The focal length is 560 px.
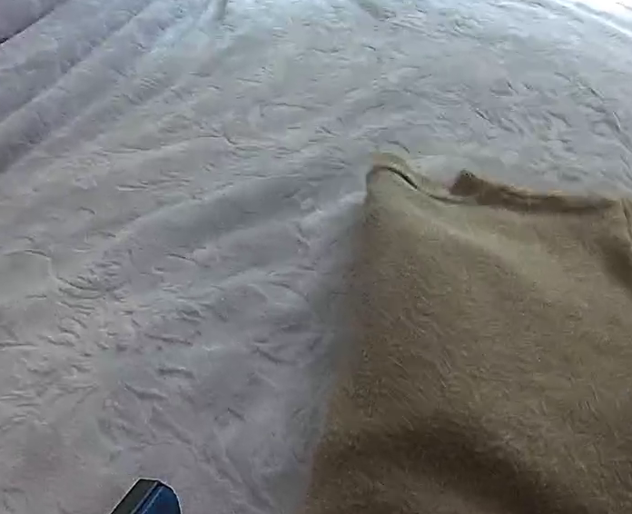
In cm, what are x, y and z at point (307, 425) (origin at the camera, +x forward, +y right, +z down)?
(23.9, -0.5, 7.4)

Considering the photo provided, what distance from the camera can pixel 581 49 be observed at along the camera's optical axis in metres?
0.57

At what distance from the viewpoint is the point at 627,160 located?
39.1 cm

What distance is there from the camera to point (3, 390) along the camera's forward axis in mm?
266

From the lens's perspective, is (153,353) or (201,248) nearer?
(153,353)

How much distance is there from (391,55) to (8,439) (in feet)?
1.67

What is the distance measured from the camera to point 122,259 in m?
0.34

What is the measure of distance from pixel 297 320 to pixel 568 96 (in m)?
0.35

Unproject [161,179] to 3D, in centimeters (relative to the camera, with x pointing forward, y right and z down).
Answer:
(41.6, -11.9, -6.1)

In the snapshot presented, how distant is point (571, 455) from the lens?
16.6 cm

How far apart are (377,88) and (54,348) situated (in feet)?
1.20

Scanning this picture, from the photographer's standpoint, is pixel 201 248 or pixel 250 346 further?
pixel 201 248

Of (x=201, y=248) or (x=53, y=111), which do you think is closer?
(x=201, y=248)

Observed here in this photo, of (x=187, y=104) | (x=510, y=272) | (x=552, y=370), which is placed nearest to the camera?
(x=552, y=370)

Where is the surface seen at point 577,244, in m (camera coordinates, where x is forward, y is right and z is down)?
(0.277, 0.140, -0.009)

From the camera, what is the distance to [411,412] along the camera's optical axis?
18.2 centimetres

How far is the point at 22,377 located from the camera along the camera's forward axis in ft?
0.90

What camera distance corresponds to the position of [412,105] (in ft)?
1.57

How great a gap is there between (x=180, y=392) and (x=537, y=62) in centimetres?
48.6

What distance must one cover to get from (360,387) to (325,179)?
0.729ft

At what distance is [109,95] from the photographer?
0.56 meters

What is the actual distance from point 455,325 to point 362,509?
0.270 ft

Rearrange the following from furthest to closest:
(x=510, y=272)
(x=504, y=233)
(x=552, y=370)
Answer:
(x=504, y=233), (x=510, y=272), (x=552, y=370)
